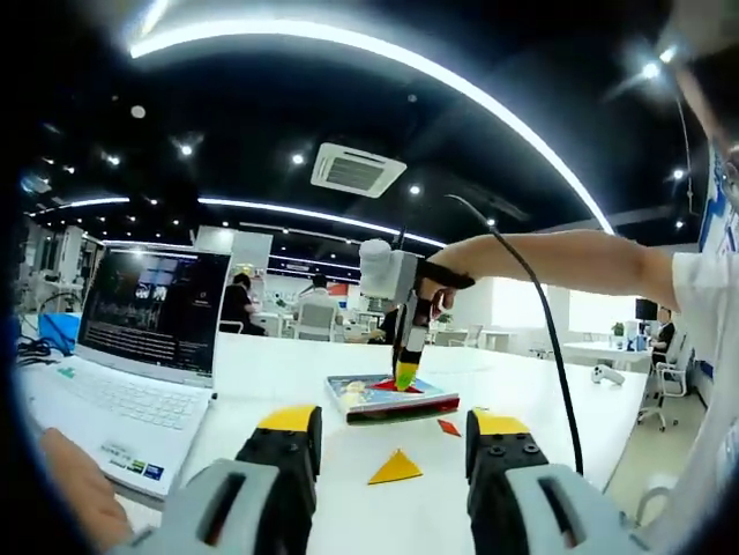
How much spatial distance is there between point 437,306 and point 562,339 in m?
3.391

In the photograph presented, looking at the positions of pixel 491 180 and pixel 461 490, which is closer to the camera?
pixel 461 490

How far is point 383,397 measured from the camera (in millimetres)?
342

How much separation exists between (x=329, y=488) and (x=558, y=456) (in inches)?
9.29

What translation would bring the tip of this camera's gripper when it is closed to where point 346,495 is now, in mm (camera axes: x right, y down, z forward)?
(-27, 109, 19)

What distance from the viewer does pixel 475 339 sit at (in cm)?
271.7

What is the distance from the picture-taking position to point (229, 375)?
0.357 meters

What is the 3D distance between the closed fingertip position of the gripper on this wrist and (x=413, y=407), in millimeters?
241

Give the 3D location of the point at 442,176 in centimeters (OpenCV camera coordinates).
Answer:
(65.1, -130.4, 245.6)

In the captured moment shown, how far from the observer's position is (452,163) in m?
2.227

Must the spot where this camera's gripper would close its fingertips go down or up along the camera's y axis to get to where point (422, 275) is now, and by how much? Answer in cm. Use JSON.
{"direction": "up", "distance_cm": 7.2}

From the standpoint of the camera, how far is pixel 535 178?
2124 millimetres

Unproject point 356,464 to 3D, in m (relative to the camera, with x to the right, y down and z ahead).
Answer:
(-0.027, 0.161, 0.189)

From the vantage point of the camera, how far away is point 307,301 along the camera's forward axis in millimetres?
2196

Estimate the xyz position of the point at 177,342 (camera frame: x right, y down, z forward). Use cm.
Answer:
(-31.8, 7.6, 26.8)

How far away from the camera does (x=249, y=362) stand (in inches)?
18.06

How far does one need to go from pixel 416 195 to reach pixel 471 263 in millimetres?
2876

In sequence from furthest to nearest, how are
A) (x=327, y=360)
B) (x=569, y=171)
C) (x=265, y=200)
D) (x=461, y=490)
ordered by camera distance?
1. (x=265, y=200)
2. (x=569, y=171)
3. (x=327, y=360)
4. (x=461, y=490)

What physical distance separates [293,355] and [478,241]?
50.8 cm

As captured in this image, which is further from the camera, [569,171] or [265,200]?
[265,200]

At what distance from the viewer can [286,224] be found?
12.796 feet

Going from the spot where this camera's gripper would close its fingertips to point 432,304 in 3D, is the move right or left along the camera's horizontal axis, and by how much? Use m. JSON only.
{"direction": "right", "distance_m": 0.064}

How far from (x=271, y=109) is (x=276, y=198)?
5.264 ft

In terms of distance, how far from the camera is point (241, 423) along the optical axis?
218 millimetres

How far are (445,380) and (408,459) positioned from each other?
1.089ft

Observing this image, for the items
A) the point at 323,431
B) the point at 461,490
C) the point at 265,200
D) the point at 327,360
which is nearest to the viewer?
the point at 461,490
